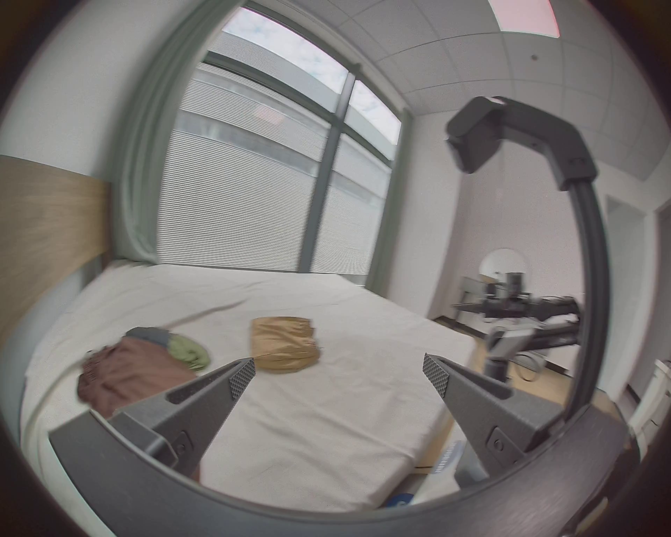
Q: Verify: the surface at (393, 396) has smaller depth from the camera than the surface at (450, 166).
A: Yes.
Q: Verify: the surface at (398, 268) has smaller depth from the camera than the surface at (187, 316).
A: No.
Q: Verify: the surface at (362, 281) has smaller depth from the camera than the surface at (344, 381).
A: No.
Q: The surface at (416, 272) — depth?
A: 6.9 ft.
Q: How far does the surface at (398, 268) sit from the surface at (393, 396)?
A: 6.4 ft.
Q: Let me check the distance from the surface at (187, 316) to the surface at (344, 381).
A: 2.0 ft.
